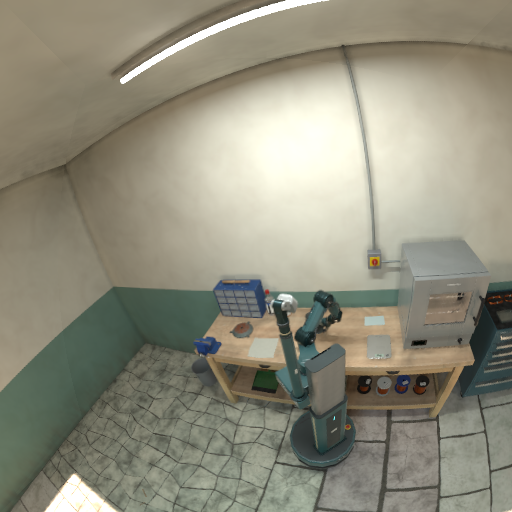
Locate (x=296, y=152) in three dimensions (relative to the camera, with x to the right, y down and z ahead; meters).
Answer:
(0.265, -0.677, 1.545)

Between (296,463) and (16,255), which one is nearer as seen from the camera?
(296,463)

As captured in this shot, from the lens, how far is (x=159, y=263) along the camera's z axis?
98.02 inches

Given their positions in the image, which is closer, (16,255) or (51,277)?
(16,255)

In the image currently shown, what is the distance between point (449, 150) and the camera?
116.6 centimetres

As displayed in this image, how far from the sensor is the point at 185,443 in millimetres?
1920

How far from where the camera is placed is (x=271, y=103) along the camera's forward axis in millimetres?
1432

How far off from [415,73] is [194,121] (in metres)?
1.553

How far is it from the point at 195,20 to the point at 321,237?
60.27 inches

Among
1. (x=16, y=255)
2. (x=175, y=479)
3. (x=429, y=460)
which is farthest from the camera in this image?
(x=16, y=255)

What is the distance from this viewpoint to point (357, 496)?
1.169 metres

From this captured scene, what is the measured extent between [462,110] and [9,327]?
4.211m

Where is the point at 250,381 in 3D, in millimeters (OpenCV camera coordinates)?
(-54, 1224, 2257)

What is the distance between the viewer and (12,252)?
5.770 ft

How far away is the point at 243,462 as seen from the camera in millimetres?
1677

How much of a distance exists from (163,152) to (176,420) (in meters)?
2.611

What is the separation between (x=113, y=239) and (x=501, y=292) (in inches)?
153.65

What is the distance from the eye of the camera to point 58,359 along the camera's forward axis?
2137 millimetres

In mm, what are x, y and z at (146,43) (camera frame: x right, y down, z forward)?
(-429, -832, 675)

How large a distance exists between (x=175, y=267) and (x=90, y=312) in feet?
4.749

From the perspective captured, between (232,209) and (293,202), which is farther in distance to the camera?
(232,209)

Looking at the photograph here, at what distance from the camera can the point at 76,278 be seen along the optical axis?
2529 mm

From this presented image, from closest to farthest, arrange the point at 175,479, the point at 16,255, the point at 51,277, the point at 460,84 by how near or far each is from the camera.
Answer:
the point at 460,84 → the point at 175,479 → the point at 16,255 → the point at 51,277
